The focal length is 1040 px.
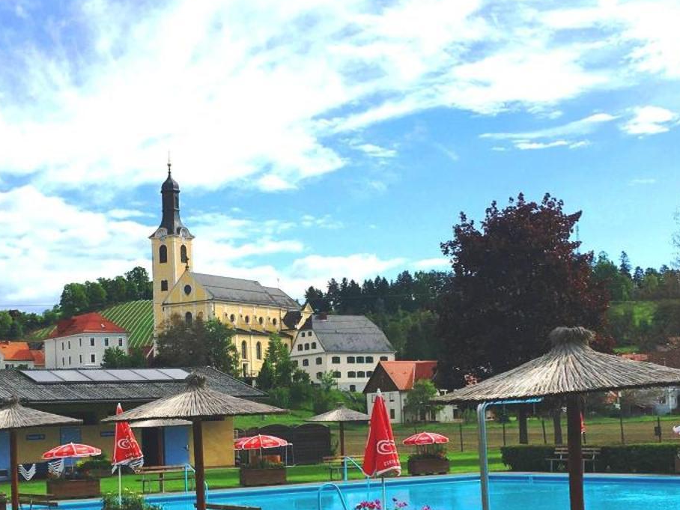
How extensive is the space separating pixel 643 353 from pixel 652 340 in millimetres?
2517

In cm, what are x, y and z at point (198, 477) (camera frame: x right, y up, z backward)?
(-197, -309, -1414)

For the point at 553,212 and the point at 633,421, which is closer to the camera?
the point at 553,212

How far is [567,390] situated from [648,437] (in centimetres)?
4034

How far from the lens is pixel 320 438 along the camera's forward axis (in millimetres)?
41065

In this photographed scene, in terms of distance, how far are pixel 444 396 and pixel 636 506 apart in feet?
52.8

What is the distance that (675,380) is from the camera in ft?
31.6

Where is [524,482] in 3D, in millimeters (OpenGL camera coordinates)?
(5914, -7336, -33304)

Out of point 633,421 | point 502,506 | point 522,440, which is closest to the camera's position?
point 502,506

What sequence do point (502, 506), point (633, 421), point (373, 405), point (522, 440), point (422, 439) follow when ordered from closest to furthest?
1. point (373, 405)
2. point (502, 506)
3. point (422, 439)
4. point (522, 440)
5. point (633, 421)

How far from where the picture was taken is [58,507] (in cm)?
2459

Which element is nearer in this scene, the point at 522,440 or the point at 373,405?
the point at 373,405

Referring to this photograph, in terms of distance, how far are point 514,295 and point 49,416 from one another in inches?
947

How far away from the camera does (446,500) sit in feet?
91.3

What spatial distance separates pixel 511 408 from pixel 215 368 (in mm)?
14716

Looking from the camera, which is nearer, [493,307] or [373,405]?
[373,405]

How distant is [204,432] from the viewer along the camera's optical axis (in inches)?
1609

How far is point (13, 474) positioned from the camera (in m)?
18.9

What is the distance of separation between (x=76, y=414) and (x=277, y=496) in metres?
11.5

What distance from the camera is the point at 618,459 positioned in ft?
109

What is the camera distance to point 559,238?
40.5 m

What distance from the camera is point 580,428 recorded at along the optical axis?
9.67 metres

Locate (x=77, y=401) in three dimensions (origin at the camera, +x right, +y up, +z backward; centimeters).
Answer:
(-961, -538, -3731)
